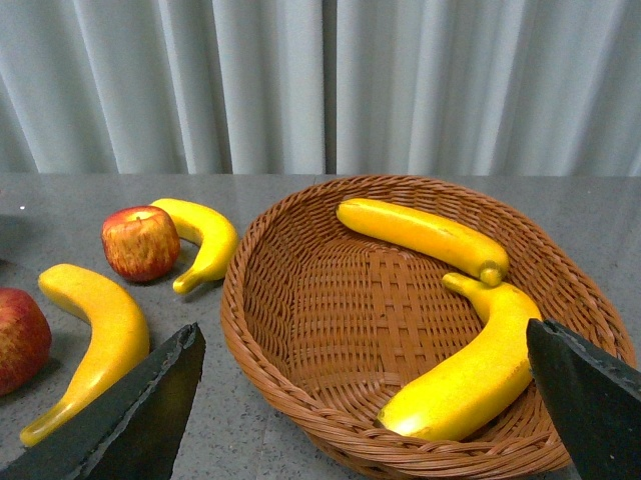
In the camera image, which one lacks the other on its right side: the yellow banana at x=446, y=404 or the short banana at x=201, y=225?

the yellow banana

On which side of the short banana at x=201, y=225, left or right as the camera sees it, should a brace go so it doesn't tip when the gripper pulls it sideways?

right

Suppose a cable pulls the short banana at x=201, y=225 and the yellow banana at x=446, y=404 toward the lens at the same speed. Does the yellow banana at x=446, y=404 arrive first?

yes

Is a leftward sweep from the image centre the one that risks meeting the yellow banana at x=446, y=404?

no

